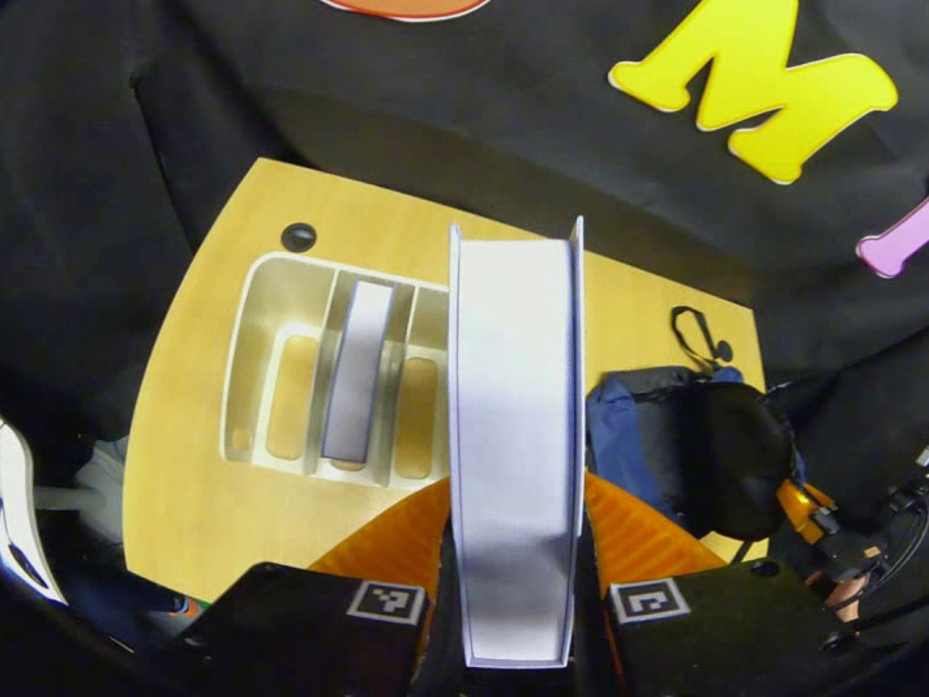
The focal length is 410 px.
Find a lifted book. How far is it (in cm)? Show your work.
Location: (517, 428)
Endpoints: (449, 445), (584, 444)
Span in the image = √((584 - 449)² + (445 - 444)²) = 135 px
Real span ≈ 3.9 cm
Distance = focal length · real span / span in the image = 410 · 3.9 / 135 = 11.8 cm
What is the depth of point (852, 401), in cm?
70.0
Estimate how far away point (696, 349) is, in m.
0.763
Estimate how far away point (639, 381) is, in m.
0.625
